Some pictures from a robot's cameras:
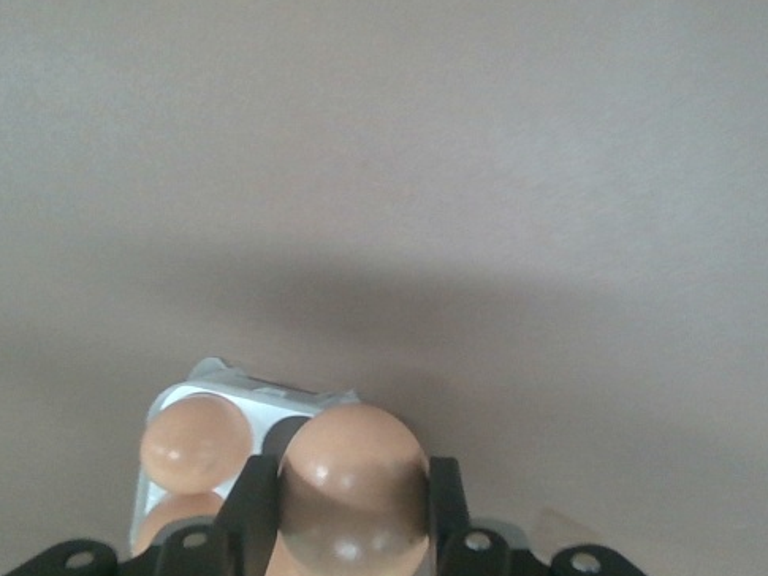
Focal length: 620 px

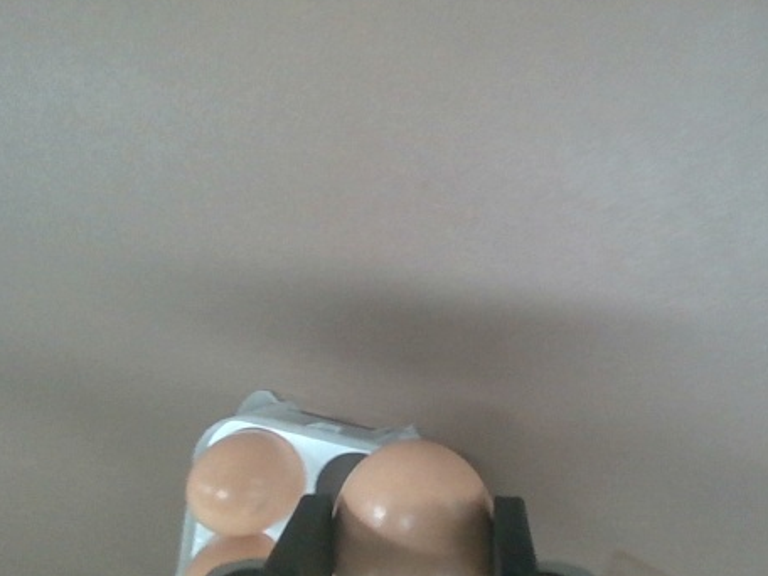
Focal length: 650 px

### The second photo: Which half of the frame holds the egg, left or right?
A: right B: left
B

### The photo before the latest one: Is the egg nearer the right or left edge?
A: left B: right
A

